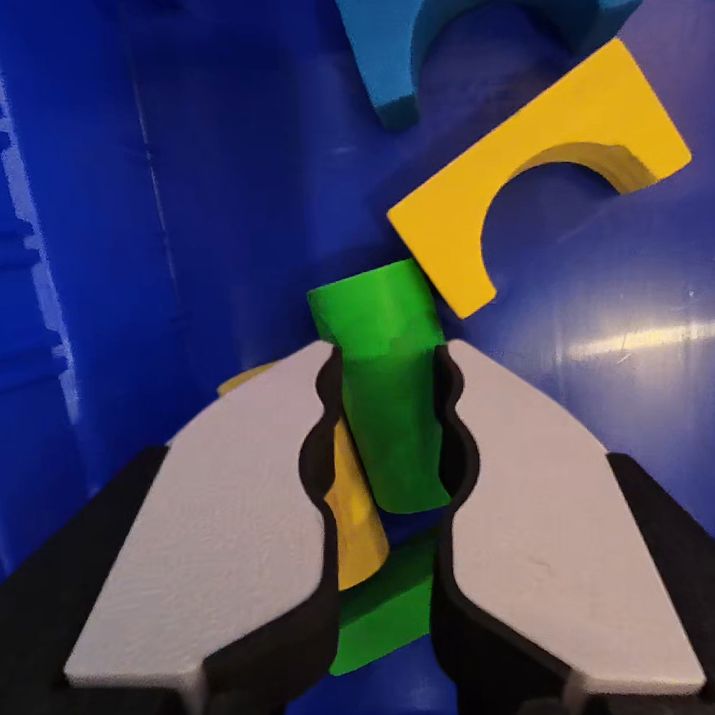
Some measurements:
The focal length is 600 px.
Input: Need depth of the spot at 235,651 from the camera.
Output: Roughly 6.5cm.
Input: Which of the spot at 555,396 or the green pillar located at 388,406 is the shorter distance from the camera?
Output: Should be the green pillar located at 388,406.
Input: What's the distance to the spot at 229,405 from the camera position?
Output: Close to 10.6cm.
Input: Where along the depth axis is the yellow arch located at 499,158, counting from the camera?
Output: That's 13.1cm.
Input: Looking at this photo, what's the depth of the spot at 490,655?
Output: The spot at 490,655 sits about 6.7cm away.
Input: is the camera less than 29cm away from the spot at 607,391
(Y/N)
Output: Y
